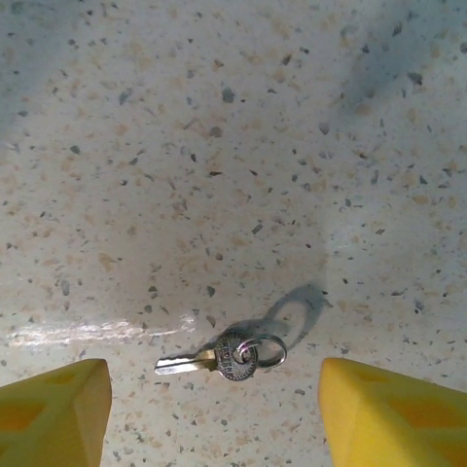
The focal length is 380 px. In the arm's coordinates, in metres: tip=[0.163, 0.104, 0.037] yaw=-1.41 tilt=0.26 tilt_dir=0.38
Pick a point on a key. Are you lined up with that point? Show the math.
Key: pixel (222, 357)
Going straight down, the gripper lands at: (218, 327)
Offset right in the picture ≈ 0.001 m
Offset up in the picture ≈ -0.009 m
Picture right, in the arm's axes = (cos(yaw), sin(yaw)) = (cos(-1.41), sin(-1.41)) = (0.160, -0.987)
Picture up, in the arm's axes = (-sin(yaw), cos(yaw)) = (0.987, 0.160)
Move = offset right × picture right + offset up × picture up = 0.001 × (0.160, -0.987) + (-0.009) × (0.987, 0.160) = (-0.009, -0.002) m
Goal = tip + move = (0.163, 0.104) + (-0.009, -0.002) = (0.154, 0.102) m
Length of the move = √((-0.009)² + (-0.002)²) = 0.009 m
Lined up (within 0.02 m)? 0.009 < 0.02, so yes
